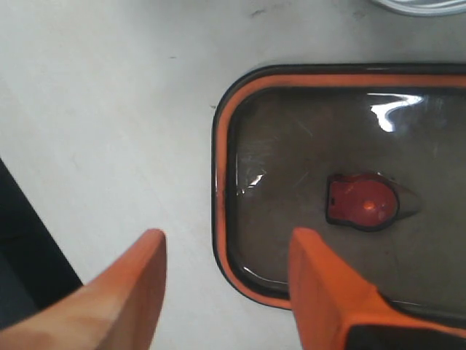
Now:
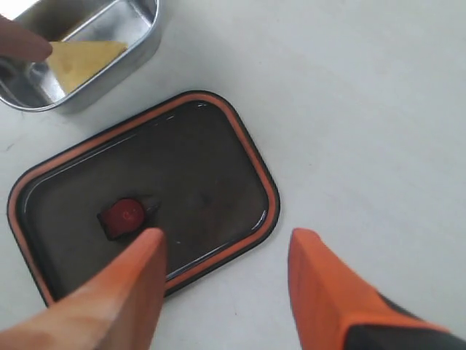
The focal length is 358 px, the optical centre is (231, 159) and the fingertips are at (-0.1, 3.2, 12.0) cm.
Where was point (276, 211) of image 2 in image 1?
out of view
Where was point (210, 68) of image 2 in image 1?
out of view
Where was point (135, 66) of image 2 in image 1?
out of view
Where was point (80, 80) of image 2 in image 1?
out of view
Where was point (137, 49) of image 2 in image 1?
out of view
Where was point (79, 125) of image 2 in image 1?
[375, 31]
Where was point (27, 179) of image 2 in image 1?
[268, 84]
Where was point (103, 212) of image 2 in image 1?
[338, 180]
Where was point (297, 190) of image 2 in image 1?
out of view
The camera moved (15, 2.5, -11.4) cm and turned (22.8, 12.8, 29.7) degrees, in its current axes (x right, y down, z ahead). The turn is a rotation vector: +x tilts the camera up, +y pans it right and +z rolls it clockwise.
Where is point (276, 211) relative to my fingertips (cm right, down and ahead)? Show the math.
Same point in image 1: out of view, so can't triangulate
Depth by eye ≈ 32.8 cm
Right of the camera = (x - centre x) × depth / focal length = (276 - 231) × 32.8 / 358 = 4.1 cm
Down from the camera = (y - centre y) × depth / focal length = (211 - 159) × 32.8 / 358 = 4.8 cm
Offset = (right, down, depth) - fingertips = (4.1, 4.8, 32.8) - (-0.1, 3.2, 12.0) = (4.2, 1.6, 20.8) cm
Would closing now pinch that exact spot? no
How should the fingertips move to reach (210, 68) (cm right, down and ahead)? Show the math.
Same point in image 1: out of view, so can't triangulate
Depth by eye ≈ 34.6 cm
Right of the camera = (x - centre x) × depth / focal length = (210 - 231) × 34.6 / 358 = -2.0 cm
Down from the camera = (y - centre y) × depth / focal length = (68 - 159) × 34.6 / 358 = -8.8 cm
Offset = (right, down, depth) - fingertips = (-2.0, -8.8, 34.6) - (-0.1, 3.2, 12.0) = (-1.9, -12.0, 22.6) cm
Would closing now pinch that exact spot? no
